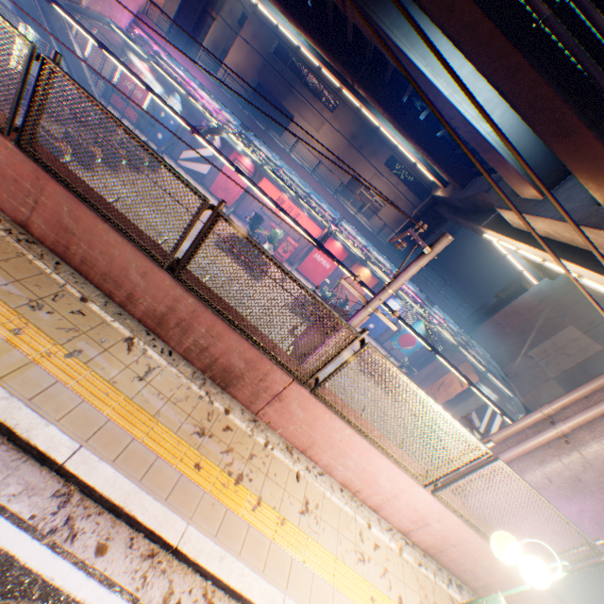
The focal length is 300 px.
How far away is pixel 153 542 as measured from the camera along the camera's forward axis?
3078 millimetres

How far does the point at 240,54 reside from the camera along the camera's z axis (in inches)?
1591

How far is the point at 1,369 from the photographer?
307 centimetres

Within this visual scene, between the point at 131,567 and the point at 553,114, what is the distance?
39.1ft

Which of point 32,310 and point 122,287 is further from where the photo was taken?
point 122,287

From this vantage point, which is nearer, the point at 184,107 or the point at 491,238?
the point at 491,238

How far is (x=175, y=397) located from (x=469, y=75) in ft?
48.5

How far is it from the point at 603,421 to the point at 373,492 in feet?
16.2

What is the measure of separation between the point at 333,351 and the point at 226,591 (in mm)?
2812

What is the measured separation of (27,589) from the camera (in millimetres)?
2391

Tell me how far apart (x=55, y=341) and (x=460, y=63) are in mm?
15176

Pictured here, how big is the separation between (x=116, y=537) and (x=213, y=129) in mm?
14805

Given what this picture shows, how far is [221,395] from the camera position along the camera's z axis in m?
4.66

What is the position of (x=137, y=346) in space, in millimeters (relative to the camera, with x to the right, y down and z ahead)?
(-2345, 638, 4301)

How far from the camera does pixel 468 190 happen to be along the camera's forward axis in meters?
21.4

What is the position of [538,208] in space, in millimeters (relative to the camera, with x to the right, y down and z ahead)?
(9522, -3782, 12164)

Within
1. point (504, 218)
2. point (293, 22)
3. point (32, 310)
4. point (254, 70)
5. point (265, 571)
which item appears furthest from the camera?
point (254, 70)

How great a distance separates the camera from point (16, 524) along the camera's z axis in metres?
2.58

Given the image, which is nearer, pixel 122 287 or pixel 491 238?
pixel 122 287

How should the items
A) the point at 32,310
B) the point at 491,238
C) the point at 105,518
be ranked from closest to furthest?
the point at 105,518
the point at 32,310
the point at 491,238

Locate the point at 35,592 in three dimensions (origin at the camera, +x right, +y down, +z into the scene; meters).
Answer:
(-2.12, 2.31, 2.41)

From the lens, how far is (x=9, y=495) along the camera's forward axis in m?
2.66

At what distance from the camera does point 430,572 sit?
5070 millimetres
